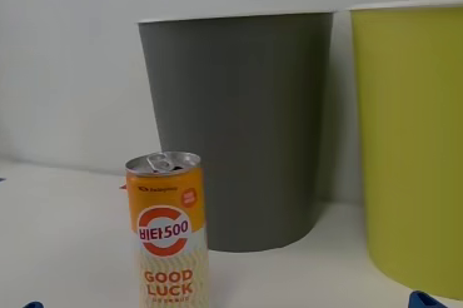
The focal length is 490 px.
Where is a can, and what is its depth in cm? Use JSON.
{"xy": [170, 251], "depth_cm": 32.8}
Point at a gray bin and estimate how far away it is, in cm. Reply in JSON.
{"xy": [240, 130], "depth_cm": 45.2}
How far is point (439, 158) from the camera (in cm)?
36.3
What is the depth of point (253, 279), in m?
0.445
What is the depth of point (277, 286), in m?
0.433
